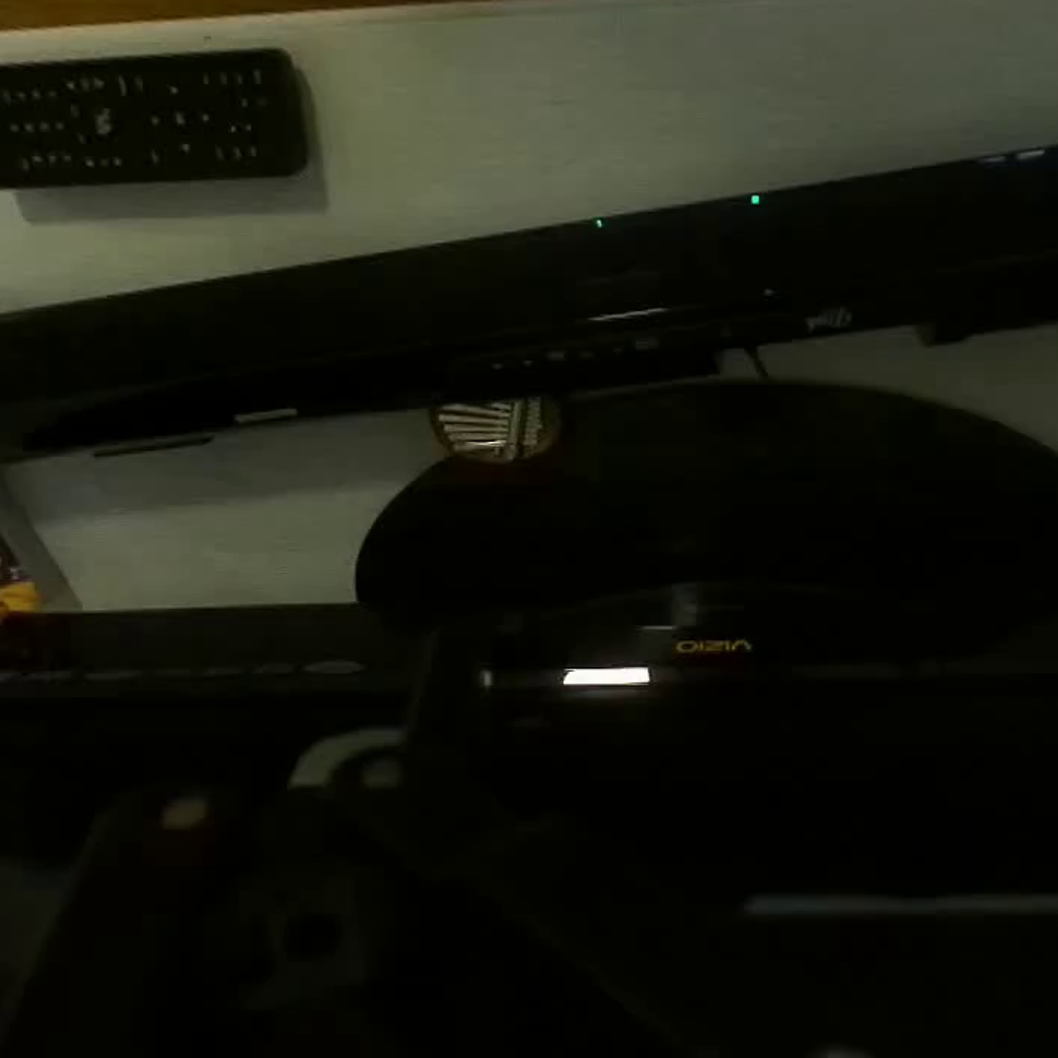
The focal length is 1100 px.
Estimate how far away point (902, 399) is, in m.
0.538
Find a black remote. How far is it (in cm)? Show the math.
Pixel: (158, 116)
Edges: (124, 58), (130, 182)
Span in the image = sqrt((130 - 124)**2 + (182 - 58)**2) = 124 px
True span ~ 5.4 cm
Distance from the camera = focal length * true span / span in the image = 1100 * 5.4 / 124 = 47.9 cm
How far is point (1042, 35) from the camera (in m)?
0.469
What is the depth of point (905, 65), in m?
0.481
